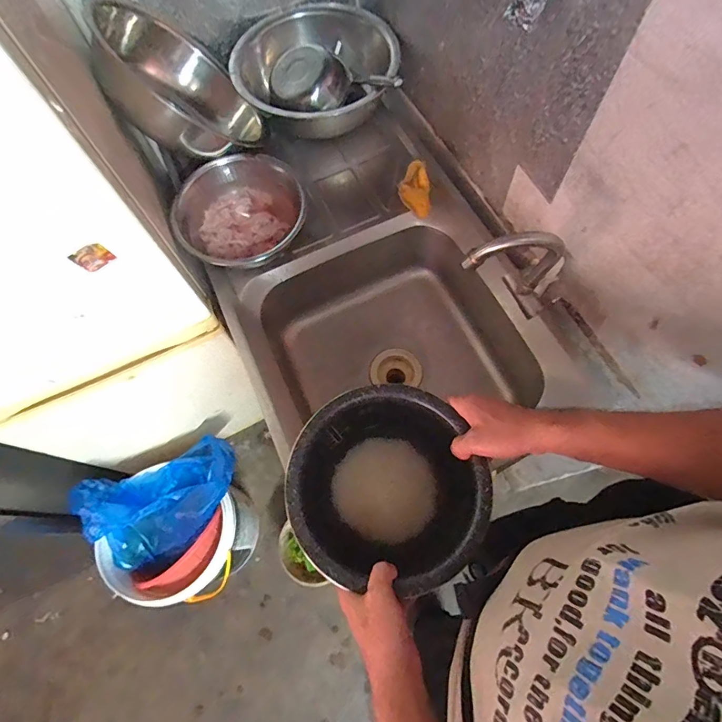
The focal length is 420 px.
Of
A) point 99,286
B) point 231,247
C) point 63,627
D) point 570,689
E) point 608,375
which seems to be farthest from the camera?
point 63,627

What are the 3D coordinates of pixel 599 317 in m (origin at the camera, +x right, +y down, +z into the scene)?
(0.365, -0.067, 0.648)

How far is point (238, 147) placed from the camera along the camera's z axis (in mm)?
802

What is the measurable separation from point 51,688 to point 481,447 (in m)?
1.575

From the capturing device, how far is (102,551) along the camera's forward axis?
1.004 m

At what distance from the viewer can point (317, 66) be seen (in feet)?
2.854

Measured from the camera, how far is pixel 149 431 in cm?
117.9

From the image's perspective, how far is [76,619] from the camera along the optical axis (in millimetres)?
1363

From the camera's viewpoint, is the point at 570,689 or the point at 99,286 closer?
the point at 570,689

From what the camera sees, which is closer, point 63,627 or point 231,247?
point 231,247

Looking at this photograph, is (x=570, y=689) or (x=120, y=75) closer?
(x=570, y=689)

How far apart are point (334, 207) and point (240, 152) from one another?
20.2cm

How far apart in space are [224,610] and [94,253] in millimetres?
1121

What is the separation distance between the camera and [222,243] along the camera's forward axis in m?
0.794

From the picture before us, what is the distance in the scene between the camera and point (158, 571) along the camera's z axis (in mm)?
1067

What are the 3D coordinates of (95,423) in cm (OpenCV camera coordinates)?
(-69.4, 16.4, 110.4)

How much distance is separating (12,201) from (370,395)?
45.7 cm

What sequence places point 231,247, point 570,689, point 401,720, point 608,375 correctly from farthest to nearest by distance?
point 231,247 > point 608,375 > point 401,720 > point 570,689

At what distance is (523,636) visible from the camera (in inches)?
11.55

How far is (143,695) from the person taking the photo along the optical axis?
121.8 cm

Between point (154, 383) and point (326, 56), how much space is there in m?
0.879

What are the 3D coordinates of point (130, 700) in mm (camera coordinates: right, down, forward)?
(-665, 978, 1217)

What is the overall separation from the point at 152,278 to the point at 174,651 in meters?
1.156
